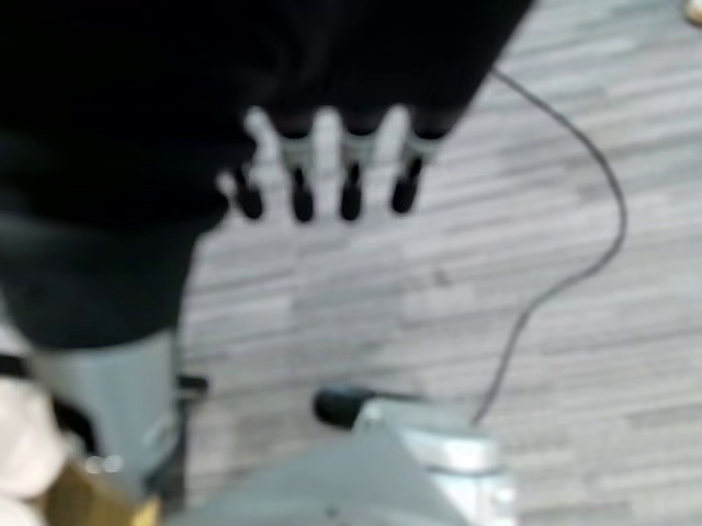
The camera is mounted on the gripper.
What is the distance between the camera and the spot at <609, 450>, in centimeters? Approx. 51.9 cm
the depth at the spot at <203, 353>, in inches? Approx. 27.8 in
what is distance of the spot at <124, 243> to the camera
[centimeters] Approx. 9.6 cm
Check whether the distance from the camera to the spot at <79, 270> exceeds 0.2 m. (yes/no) No
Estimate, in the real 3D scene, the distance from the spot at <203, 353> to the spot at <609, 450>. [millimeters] Approx. 714 mm
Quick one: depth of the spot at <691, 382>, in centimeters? Approx. 52.4 cm
